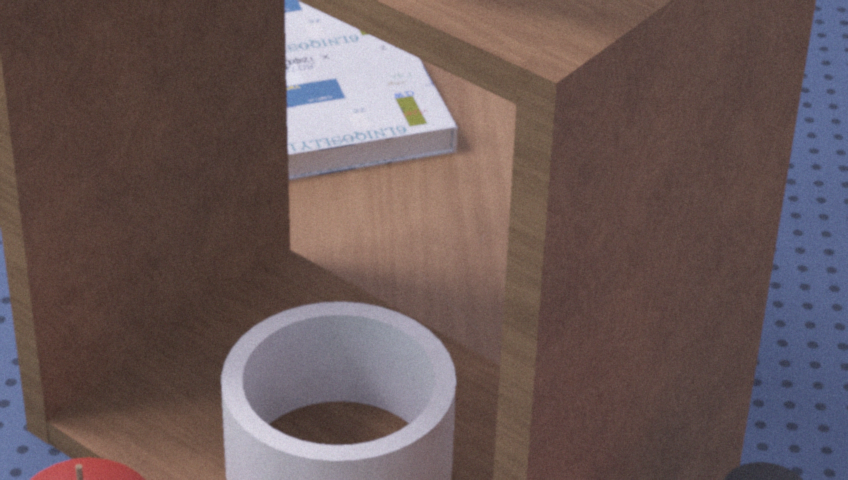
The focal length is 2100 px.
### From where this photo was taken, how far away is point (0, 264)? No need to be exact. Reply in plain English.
97 centimeters from the camera.

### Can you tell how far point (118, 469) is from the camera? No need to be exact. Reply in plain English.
Its depth is about 79 centimeters.

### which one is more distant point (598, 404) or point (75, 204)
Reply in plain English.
It's point (75, 204).

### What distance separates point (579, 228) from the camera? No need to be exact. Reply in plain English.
It's about 63 centimeters away.

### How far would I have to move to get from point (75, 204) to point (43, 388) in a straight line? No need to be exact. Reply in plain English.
8 centimeters or so.

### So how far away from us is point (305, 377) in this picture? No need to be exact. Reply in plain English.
Point (305, 377) sits about 87 centimeters away.

